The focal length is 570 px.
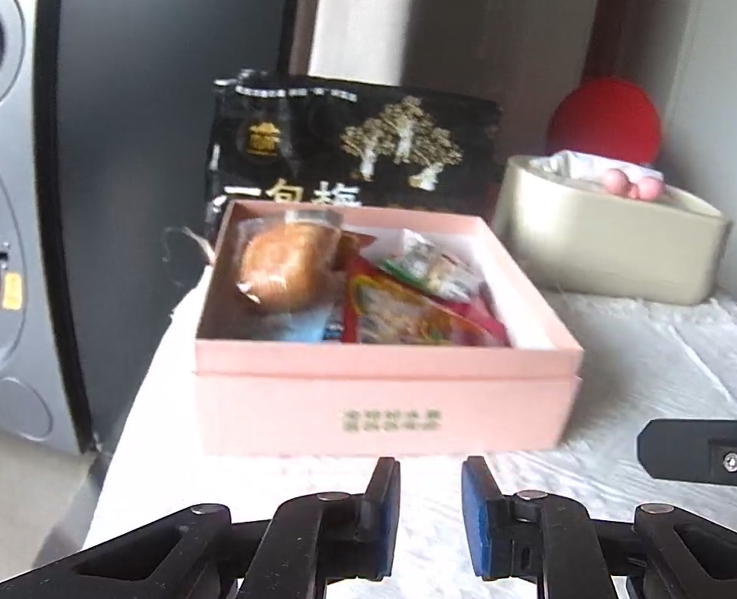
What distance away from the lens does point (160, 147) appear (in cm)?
66.5

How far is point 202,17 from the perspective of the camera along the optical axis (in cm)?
58.0

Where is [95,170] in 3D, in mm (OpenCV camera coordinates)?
(-368, -175, 692)

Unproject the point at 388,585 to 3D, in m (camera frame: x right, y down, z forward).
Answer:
(0.007, 0.121, 0.222)

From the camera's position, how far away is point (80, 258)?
0.76m

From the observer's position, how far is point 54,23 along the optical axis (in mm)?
603

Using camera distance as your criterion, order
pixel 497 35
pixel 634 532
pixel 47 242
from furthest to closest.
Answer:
pixel 497 35 > pixel 47 242 > pixel 634 532

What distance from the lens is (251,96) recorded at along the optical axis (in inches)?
17.03

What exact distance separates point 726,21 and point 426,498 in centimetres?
109.0

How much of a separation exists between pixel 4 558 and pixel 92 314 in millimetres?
439

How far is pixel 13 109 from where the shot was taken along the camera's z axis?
63.1 cm

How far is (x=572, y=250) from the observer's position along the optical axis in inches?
19.17

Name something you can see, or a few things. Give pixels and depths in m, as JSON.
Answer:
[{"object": "open pink cardboard box", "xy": [385, 397], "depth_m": 0.274}, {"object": "white-clothed bench", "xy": [653, 378], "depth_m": 0.391}]

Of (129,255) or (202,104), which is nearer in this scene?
(202,104)

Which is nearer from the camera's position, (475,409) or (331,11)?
(475,409)

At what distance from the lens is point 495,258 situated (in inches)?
15.89

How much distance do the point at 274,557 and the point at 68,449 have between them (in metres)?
1.00

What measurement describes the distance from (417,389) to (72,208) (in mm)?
653
